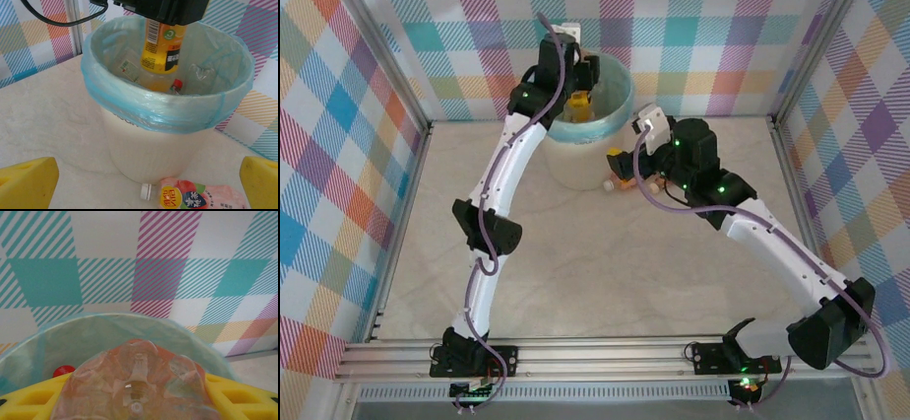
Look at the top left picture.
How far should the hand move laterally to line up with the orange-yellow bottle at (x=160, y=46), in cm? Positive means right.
1.7
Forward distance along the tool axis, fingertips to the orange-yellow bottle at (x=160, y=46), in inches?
7.4
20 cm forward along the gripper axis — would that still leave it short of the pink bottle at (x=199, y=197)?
Nope.
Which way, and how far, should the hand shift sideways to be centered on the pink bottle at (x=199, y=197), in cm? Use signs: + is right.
10.2
